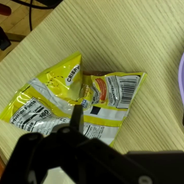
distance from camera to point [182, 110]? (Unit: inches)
9.6

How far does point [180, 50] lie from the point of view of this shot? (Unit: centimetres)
22.9

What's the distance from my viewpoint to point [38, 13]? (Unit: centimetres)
102.5

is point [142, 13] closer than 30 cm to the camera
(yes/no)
Yes.

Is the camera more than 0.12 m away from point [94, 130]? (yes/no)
Yes.

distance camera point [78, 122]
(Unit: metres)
0.127

